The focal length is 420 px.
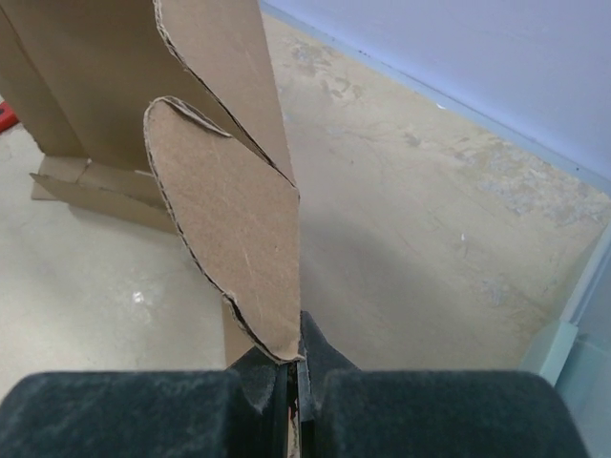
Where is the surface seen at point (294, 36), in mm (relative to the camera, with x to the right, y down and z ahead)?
(-16, -278, 601)

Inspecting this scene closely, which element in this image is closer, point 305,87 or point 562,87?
point 562,87

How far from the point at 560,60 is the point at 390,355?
1.127 ft

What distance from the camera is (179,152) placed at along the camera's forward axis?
9.8 cm

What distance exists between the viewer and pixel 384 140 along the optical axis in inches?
19.40

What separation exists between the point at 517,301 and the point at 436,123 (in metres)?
0.231

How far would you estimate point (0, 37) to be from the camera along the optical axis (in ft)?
1.101

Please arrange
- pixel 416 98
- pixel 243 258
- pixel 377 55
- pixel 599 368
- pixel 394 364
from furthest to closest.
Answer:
pixel 377 55 → pixel 416 98 → pixel 394 364 → pixel 599 368 → pixel 243 258

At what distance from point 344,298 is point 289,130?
22.6 centimetres

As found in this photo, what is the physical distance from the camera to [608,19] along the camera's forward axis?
37.5 cm

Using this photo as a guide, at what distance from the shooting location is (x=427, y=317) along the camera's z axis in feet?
1.252

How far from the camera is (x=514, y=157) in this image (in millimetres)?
470

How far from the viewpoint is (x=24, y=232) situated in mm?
450

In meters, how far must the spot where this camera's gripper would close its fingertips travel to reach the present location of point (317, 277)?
0.260

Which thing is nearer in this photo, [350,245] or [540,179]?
[350,245]

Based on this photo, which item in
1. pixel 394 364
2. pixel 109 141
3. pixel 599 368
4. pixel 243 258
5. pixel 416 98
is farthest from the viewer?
pixel 416 98

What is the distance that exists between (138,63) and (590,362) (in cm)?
36.9

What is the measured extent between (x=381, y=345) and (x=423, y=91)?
13.15 inches

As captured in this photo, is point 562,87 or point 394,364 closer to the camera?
point 394,364

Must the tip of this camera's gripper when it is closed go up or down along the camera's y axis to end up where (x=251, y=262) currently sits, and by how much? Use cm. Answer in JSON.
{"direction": "up", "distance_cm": 2.0}

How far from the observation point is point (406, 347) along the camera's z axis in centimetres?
36.8

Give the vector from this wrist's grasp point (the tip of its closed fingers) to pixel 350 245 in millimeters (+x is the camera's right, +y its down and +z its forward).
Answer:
(50, -11, 275)

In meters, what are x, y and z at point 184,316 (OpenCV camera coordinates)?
(-0.115, 0.084, 0.393)

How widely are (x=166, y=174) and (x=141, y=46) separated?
27.6 cm

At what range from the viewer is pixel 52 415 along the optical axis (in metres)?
0.032

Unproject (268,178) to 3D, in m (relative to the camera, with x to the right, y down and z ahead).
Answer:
(-0.011, -0.015, 0.125)

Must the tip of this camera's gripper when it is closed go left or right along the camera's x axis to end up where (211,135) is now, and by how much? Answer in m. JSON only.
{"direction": "left", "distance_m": 0.021}
